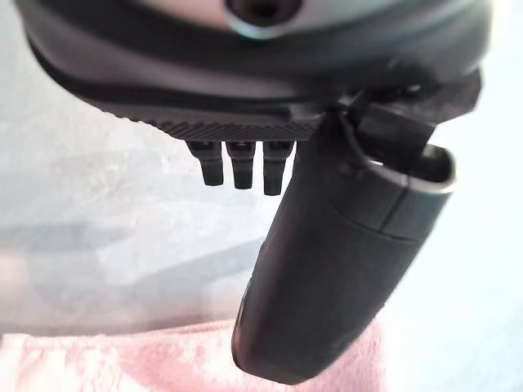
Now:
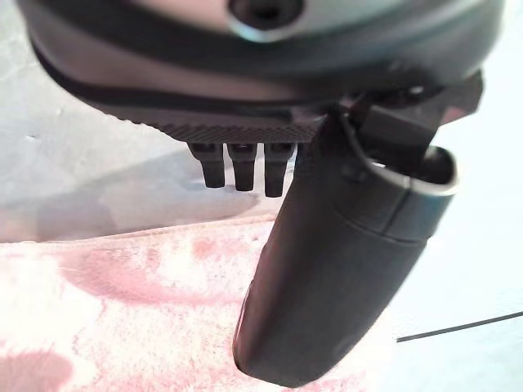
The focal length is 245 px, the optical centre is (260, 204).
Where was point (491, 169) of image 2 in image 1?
[418, 265]
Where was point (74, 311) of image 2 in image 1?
out of view
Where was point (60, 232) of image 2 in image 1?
[10, 324]
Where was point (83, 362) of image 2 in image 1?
out of view
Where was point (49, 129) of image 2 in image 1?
[16, 220]
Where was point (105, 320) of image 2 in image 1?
out of view
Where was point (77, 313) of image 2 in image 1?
out of view
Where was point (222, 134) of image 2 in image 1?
on the gripper
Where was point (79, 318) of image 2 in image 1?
out of view
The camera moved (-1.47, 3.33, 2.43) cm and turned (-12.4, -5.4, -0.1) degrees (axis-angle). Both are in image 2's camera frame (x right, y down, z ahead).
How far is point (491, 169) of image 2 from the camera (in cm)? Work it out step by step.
In image 1: (418, 265)
Lens distortion: small
Corrected for the turn = (418, 265) rotated by (12.4, 5.4, 0.1) degrees = (447, 213)
Shift in x = 447 − 491 = -44 px
Pixels from centre = 447 − 260 = 187 px
Depth = (focal length × move right − pixels from centre × move ahead) ÷ shift = (245 × (-1.47) − 187 × 2.43) ÷ (-44) = (-360.15 − 454.41) ÷ (-44) = -814.56 ÷ (-44) = 18.5 cm
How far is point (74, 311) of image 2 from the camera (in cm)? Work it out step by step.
In image 1: out of view, so can't triangulate
Depth ≈ 27.8 cm
